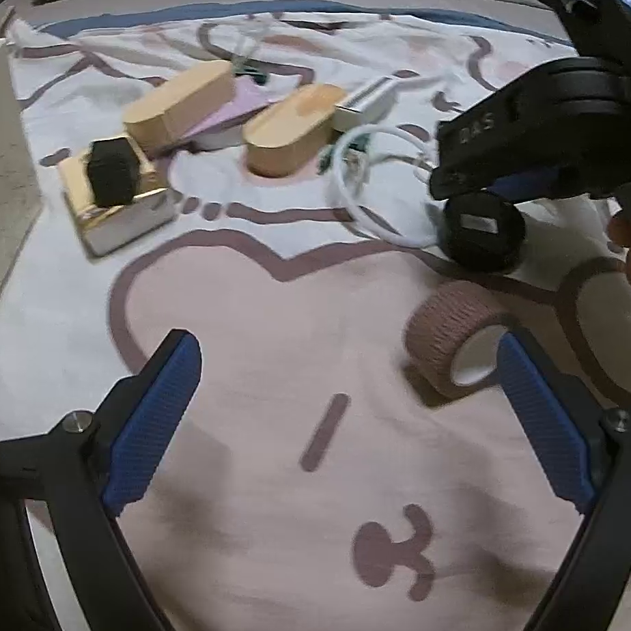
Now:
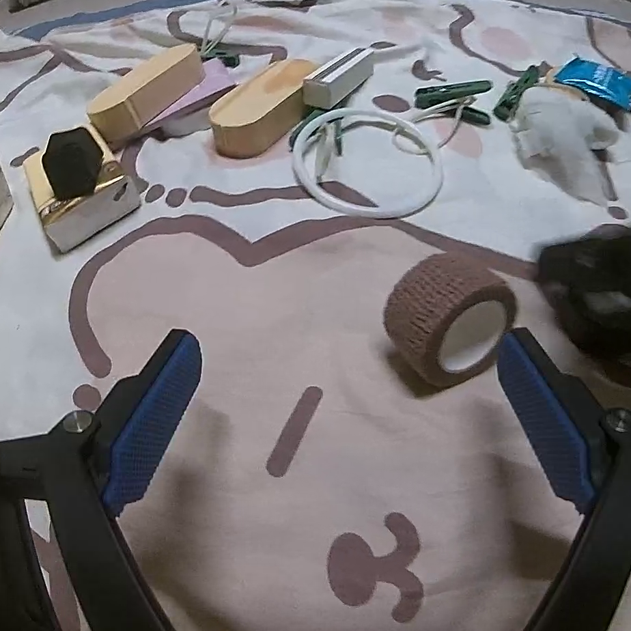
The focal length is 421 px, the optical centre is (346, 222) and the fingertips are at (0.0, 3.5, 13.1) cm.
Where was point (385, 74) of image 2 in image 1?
[409, 103]
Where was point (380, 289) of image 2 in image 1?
[402, 310]
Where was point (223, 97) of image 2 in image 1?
[257, 117]
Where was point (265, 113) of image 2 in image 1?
[299, 136]
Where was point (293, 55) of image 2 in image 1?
[322, 79]
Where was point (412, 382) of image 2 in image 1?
[425, 393]
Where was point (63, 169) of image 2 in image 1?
[106, 178]
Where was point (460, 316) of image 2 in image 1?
[470, 338]
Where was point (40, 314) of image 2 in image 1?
[77, 314]
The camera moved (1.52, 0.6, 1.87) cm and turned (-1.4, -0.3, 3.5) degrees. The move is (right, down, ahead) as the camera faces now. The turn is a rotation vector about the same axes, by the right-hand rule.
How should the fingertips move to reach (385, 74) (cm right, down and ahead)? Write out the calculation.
In image 1: (409, 103)
Lens distortion: small
Corrected for the turn = (409, 103) rotated by (1.4, 0.3, -3.5) degrees = (404, 88)
Parallax in x = 404 - 385 = 19 px
Pixels from centre = 404 - 346 = 58 px
Depth = (focal length · move right - pixels from centre · move ahead) / parallax = (421 · 1.52 - 58 · 1.87) / 19 = (639.92 - 108.46) / 19 = 531.46 / 19 = 28.0 cm
Right of the camera ≈ 2.7 cm
Down from the camera ≈ -10.3 cm
Offset = (right, down, depth) - fingertips = (2.7, -10.3, 28.0) - (0.0, 3.5, 13.1) = (2.7, -13.8, 14.9) cm
Between the fingers? no
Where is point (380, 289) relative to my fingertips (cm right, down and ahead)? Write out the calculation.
In image 1: (402, 310)
Lens distortion: small
Corrected for the turn = (402, 310) rotated by (1.4, 0.3, -3.5) degrees = (409, 296)
Parallax in x = 409 - 380 = 29 px
Pixels from centre = 409 - 346 = 63 px
Depth = (focal length · move right - pixels from centre · move ahead) / parallax = (421 · 1.52 - 63 · 1.87) / 29 = (639.92 - 117.81) / 29 = 522.11 / 29 = 18.0 cm
Right of the camera = (x - centre x) · depth / focal length = (380 - 346) · 18.0 / 421 = 1.5 cm
Down from the camera = (y - centre y) · depth / focal length = (289 - 222) · 18.0 / 421 = 2.9 cm
Offset = (right, down, depth) - fingertips = (1.5, 2.9, 18.0) - (0.0, 3.5, 13.1) = (1.5, -0.6, 4.9) cm
Between the fingers? no
